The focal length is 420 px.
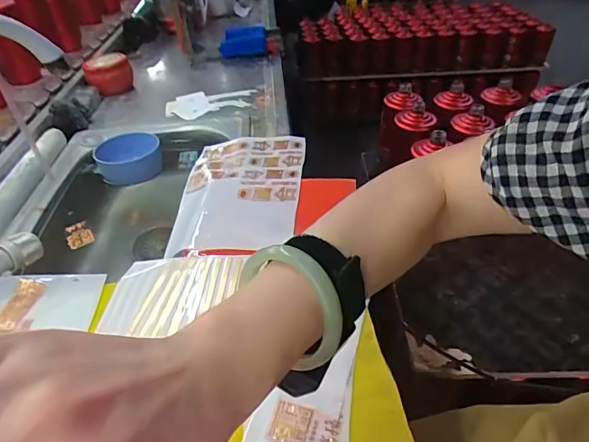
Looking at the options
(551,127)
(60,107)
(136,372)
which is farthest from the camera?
(60,107)

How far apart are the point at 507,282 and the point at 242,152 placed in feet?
1.644

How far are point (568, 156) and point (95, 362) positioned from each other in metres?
0.245

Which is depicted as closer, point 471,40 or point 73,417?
point 73,417

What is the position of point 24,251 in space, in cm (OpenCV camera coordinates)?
(-32.2, 3.6, 49.7)

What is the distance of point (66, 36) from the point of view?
45.94 inches

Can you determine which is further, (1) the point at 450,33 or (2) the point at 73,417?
(1) the point at 450,33

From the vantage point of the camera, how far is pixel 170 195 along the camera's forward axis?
0.764 m

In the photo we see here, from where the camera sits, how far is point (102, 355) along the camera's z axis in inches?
6.51

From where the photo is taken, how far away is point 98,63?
0.943 metres

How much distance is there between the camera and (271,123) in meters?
0.808

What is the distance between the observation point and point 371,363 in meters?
0.378

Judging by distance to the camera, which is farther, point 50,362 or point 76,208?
point 76,208

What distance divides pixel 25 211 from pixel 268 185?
36.3cm

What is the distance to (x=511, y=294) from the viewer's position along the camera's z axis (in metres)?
0.690

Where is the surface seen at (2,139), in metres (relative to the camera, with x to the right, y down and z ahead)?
(-0.542, -0.152, 0.773)

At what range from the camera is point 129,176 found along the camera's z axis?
73.2 cm

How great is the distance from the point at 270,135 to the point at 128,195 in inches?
11.01

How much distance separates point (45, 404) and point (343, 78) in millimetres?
2225

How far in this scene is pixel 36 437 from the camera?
0.127 meters

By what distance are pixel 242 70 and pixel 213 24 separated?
0.430 metres

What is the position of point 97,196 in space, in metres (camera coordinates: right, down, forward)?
(-0.347, -0.044, 0.732)

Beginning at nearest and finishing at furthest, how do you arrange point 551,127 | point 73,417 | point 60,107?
point 73,417 → point 551,127 → point 60,107
